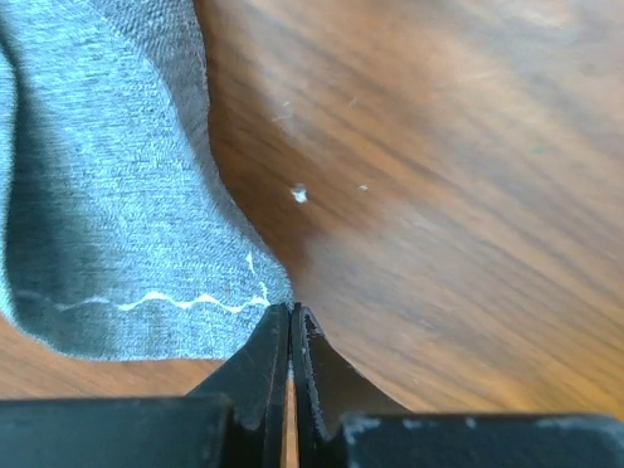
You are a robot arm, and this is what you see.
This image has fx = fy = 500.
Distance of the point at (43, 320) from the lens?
174 mm

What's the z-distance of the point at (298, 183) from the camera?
164 mm

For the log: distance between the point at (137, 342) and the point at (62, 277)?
36 mm

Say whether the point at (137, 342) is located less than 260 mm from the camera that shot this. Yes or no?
Yes

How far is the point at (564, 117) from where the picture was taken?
146 mm

